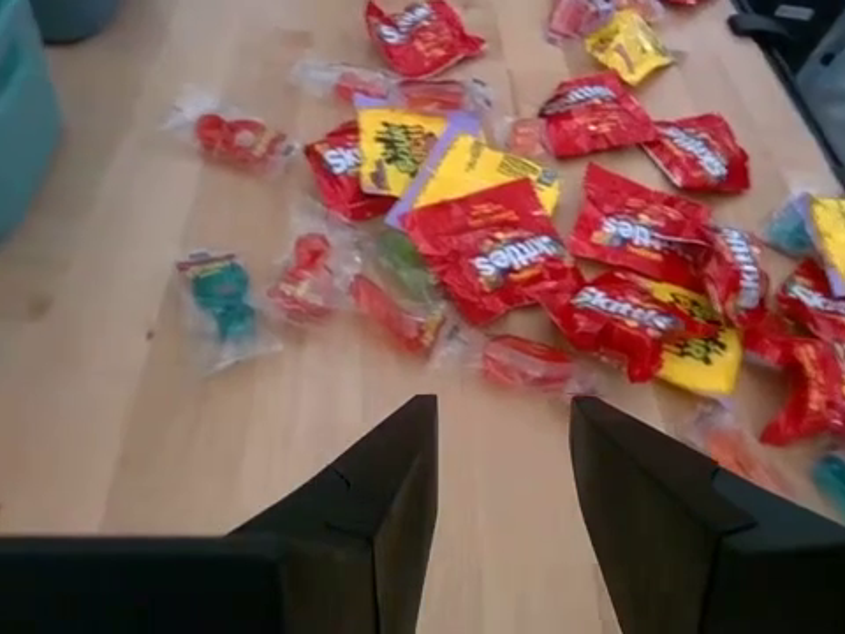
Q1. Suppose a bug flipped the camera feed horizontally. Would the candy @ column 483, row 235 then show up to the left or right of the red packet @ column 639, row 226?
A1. Right.

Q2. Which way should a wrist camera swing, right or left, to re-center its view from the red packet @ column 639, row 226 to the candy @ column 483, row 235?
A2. Left.

